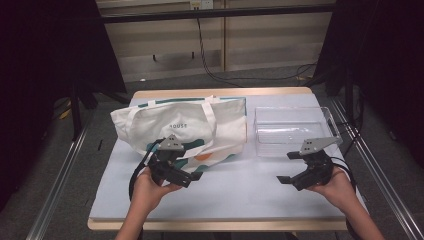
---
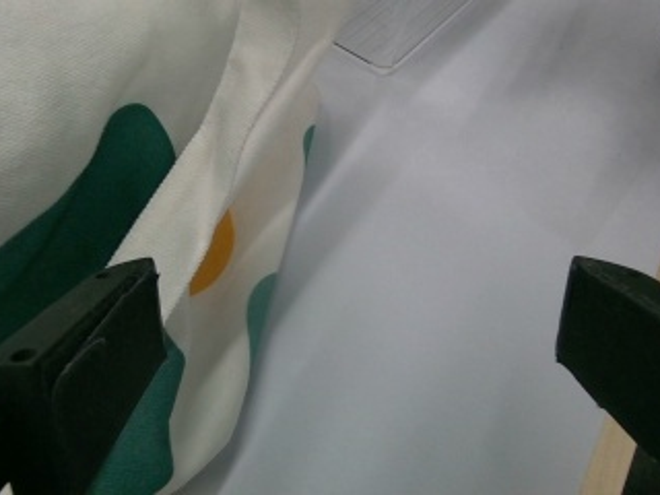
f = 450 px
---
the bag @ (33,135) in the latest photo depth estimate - 4.0 in.
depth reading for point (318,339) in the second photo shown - 8.3 in.
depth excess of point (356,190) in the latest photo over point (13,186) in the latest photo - 6.0 in.
